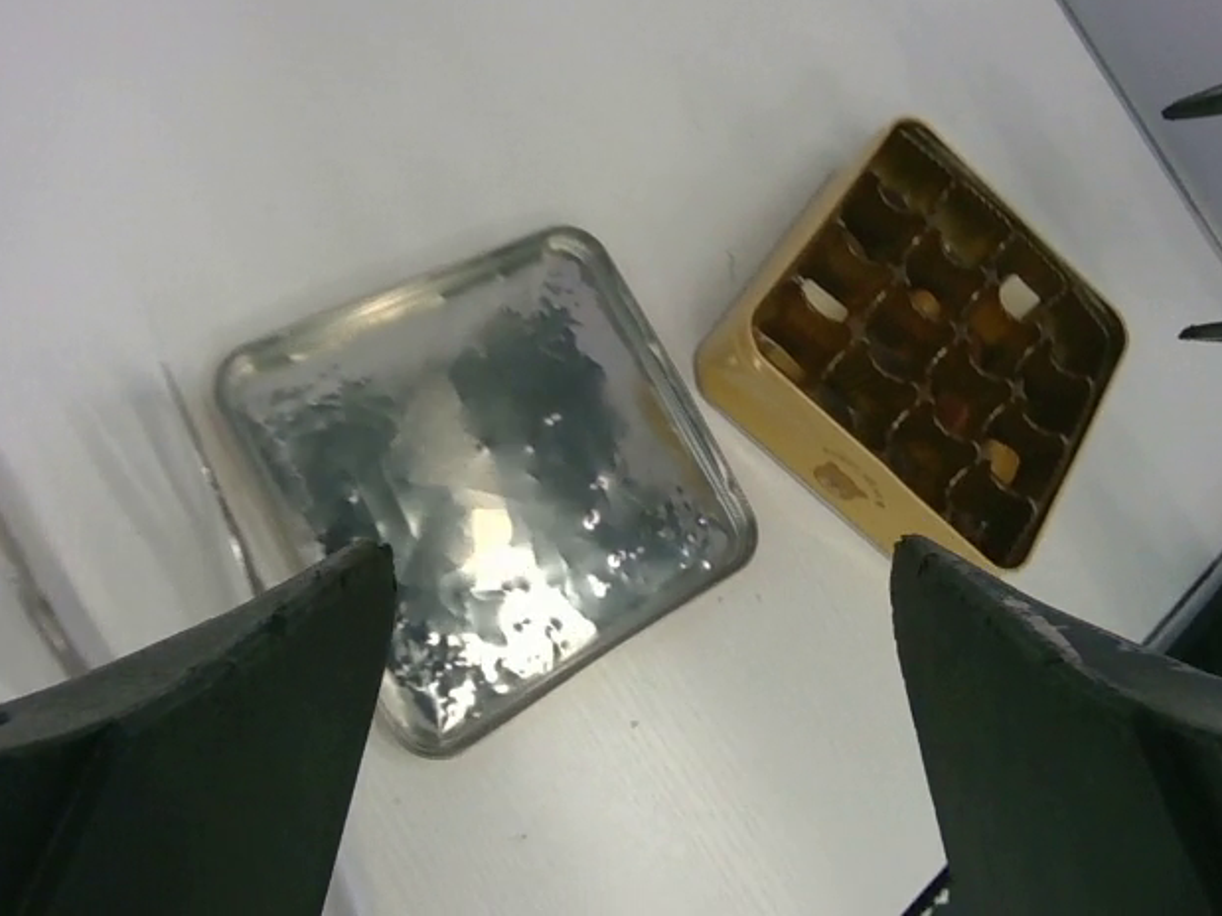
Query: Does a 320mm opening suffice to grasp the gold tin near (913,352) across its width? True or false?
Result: true
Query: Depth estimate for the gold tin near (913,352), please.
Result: 42.7cm.
